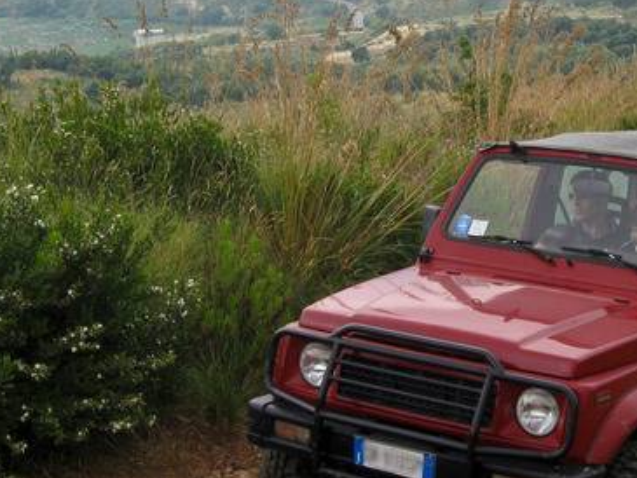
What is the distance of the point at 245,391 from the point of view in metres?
7.12

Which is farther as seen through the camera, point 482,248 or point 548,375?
point 482,248

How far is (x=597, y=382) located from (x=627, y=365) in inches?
10.4

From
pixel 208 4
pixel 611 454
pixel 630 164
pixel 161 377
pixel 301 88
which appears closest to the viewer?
pixel 611 454

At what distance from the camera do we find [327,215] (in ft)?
26.8

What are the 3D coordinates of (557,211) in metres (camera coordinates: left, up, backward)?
(-1.04, 0.12, -5.81)

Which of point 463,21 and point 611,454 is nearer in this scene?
point 611,454

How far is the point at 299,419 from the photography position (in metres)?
4.99

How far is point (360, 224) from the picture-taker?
331 inches

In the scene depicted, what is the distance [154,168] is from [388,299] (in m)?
3.64

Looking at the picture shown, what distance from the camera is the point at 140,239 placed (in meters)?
6.75

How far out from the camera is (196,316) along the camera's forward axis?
285 inches

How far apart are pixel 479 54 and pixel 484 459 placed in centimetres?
653

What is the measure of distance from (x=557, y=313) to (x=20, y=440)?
2541 millimetres

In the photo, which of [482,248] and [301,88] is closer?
[482,248]

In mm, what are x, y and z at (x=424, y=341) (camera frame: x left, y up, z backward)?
(-380, -363, -4786)

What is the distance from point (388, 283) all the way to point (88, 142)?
3361 millimetres

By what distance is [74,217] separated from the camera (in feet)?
21.2

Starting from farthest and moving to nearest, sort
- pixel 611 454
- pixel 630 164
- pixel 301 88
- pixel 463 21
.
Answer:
pixel 463 21 → pixel 301 88 → pixel 630 164 → pixel 611 454

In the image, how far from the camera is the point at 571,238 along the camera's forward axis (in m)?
5.66

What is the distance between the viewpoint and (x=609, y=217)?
5.70 metres

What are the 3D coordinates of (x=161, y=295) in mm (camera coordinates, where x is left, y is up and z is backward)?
(811, -291, -6896)

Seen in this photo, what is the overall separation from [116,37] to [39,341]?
4.19m
